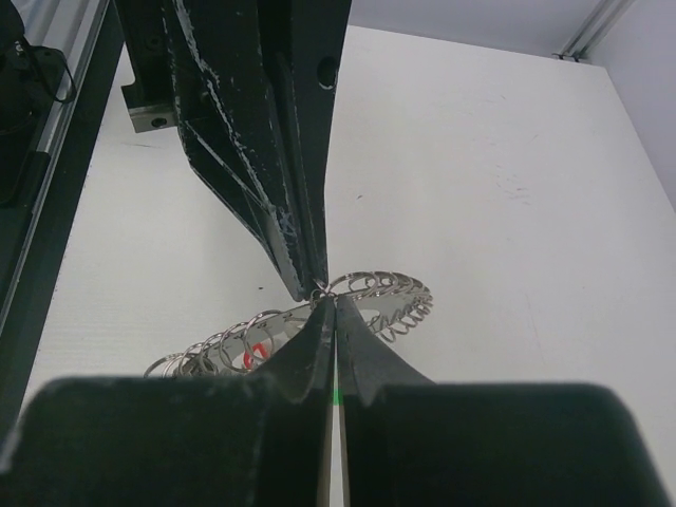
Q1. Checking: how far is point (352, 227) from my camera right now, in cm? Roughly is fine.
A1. 42

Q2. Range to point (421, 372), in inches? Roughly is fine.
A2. 15

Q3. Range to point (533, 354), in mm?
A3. 403

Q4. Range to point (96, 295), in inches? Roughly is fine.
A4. 14

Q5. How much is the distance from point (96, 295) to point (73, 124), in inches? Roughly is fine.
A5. 8

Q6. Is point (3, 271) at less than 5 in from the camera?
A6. nope

